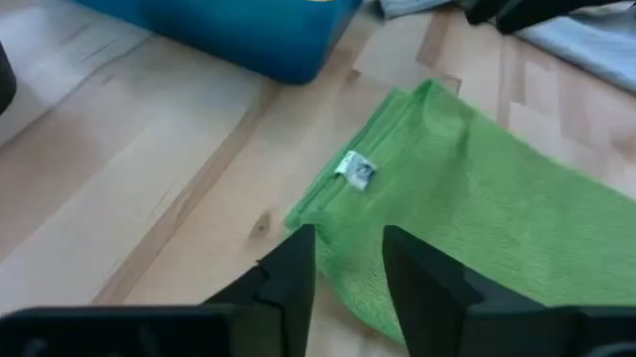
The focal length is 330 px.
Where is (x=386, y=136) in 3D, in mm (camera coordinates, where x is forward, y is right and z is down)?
(210, 44, -27)

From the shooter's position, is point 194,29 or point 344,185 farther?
point 194,29

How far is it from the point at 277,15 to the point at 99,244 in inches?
6.21

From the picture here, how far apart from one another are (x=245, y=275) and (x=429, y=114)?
191mm

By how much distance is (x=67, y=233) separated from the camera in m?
0.153

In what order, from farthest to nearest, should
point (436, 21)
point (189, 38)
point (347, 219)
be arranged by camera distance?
point (436, 21) → point (189, 38) → point (347, 219)

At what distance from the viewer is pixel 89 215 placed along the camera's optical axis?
0.159m

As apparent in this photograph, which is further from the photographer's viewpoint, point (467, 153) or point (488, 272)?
point (467, 153)

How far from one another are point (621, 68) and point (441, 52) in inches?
7.51

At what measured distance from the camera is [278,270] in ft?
0.237

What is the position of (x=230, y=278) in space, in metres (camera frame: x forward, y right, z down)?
(0.153, -0.041, 0.047)

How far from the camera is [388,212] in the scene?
0.592ft

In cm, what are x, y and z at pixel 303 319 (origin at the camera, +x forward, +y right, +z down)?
(8.0, -0.4, 3.5)

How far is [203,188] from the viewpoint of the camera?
0.178m

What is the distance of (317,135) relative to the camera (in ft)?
0.698

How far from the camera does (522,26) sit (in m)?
0.158

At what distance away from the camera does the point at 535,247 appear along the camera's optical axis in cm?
19.2

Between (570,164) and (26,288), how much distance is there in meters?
0.333

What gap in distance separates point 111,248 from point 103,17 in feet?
0.614

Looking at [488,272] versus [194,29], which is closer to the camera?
[488,272]

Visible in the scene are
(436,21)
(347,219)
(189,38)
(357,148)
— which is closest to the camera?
(347,219)

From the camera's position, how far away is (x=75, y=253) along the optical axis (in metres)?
0.148

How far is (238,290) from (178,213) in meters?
0.119
